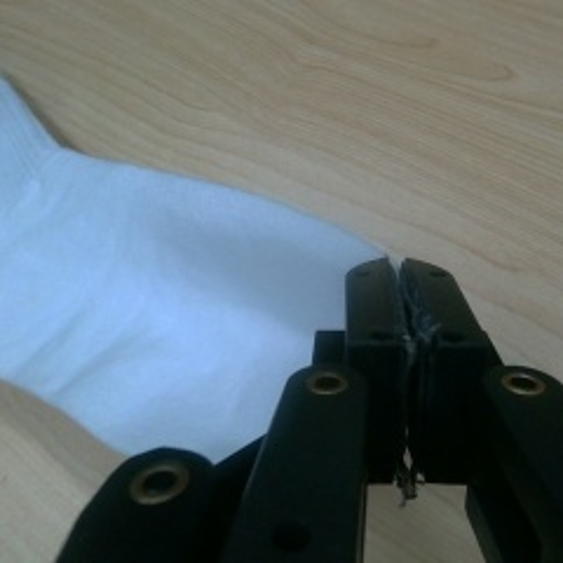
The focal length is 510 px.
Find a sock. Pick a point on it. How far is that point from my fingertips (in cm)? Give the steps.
Where the fingertips would meet: at (384, 310), depth ≈ 11.2 cm
Sock: at (127, 287), depth ≈ 18.9 cm
Forward = object depth - fingertip depth = 18.9 - 11.2 = 7.7 cm
Right of the fingertips ≈ -8.9 cm
Down from the fingertips ≈ -0.4 cm
Distance = sqrt(forward^2 + right^2 + down^2) = sqrt(7.7^2 + (-8.9)^2 + (-0.4)^2) = 11.8 cm
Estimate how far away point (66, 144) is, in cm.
23.5
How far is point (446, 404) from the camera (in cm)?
7.9
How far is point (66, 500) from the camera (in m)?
0.161
